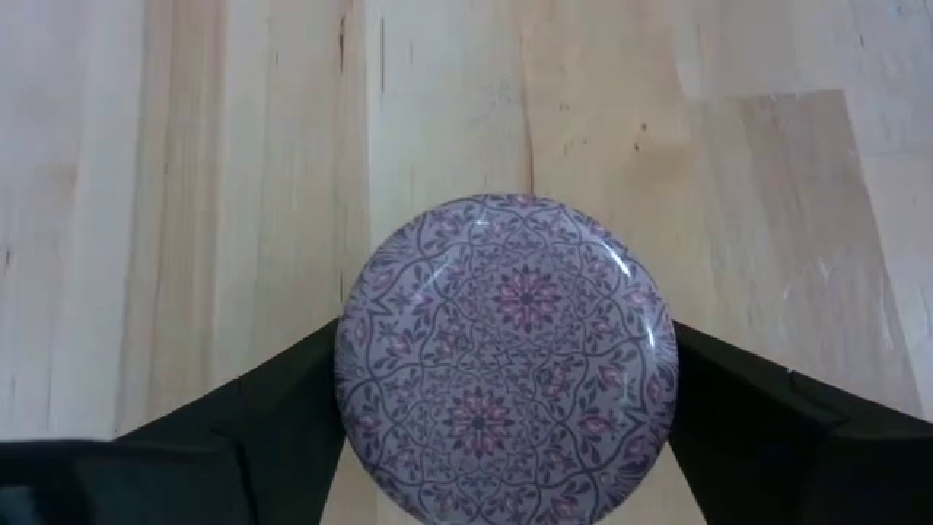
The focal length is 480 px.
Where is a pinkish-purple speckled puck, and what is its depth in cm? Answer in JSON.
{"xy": [506, 347], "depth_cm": 8.1}
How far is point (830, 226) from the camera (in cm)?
12.6
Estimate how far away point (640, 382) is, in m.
0.079
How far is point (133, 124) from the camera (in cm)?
14.4
